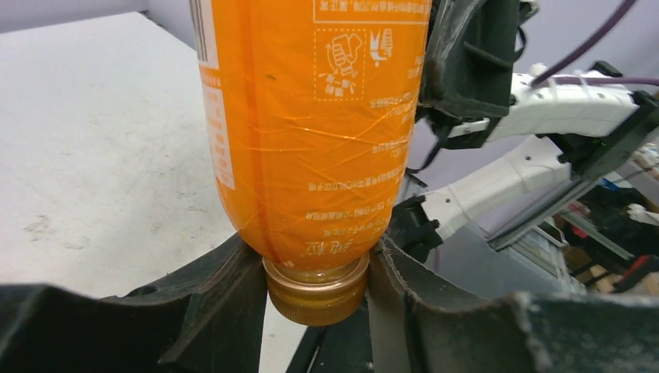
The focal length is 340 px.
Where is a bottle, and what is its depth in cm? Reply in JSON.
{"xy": [309, 64], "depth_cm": 6.7}
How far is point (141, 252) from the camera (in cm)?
43.7
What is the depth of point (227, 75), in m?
0.071
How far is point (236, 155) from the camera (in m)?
0.080
